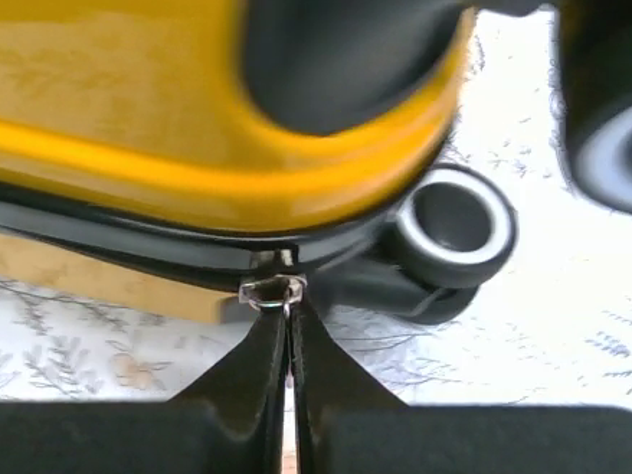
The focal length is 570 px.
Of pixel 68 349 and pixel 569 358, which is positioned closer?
pixel 68 349

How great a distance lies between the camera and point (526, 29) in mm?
343

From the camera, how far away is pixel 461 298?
238 millimetres

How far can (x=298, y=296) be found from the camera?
131mm

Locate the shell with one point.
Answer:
(51,26)

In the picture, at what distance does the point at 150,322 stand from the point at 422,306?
114mm

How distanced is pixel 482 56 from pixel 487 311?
15.2 centimetres

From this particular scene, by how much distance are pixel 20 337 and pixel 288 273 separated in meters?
0.152

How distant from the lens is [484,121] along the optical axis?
30.8cm

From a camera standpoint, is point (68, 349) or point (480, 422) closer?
point (480, 422)

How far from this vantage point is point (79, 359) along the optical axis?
0.227 meters

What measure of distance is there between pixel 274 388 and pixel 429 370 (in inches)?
6.86

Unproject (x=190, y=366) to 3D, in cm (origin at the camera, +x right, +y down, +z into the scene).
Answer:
(-5.2, 5.4, 23.4)

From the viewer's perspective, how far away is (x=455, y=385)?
0.249 meters

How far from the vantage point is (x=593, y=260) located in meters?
0.286

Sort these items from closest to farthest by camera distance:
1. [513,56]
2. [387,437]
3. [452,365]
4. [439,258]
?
[387,437], [439,258], [452,365], [513,56]

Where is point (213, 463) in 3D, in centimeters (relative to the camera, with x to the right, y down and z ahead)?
(-0.8, 1.7, 4.2)

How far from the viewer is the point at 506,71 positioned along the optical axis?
1.070 ft
